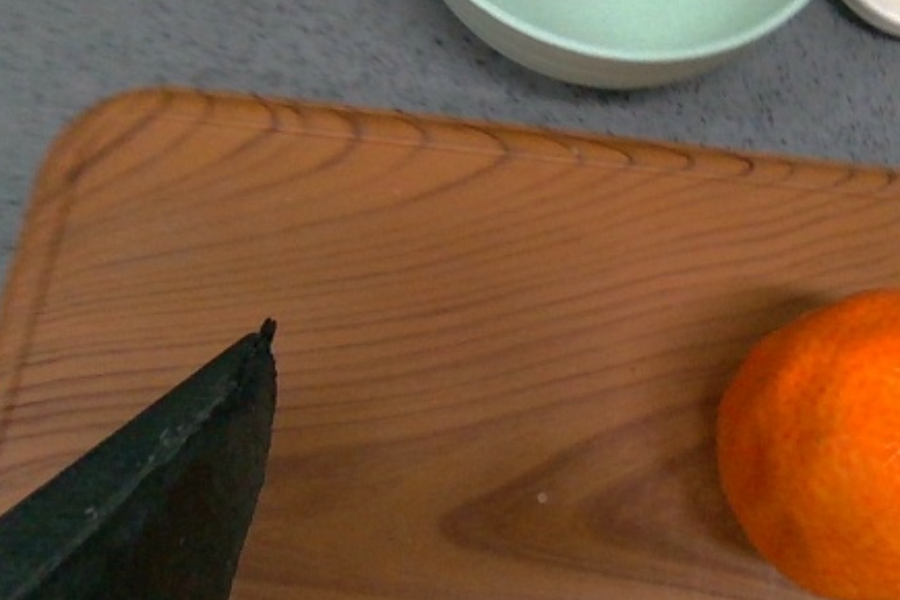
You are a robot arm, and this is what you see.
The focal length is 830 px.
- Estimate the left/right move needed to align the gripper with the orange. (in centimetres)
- 5.3cm right, roughly.
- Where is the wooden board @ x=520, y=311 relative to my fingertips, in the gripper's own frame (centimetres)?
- The gripper should go 1.4cm left, 7.4cm down and 11.3cm forward.
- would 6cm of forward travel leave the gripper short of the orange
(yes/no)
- no
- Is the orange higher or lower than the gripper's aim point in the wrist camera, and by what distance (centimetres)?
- About 6.2cm down.
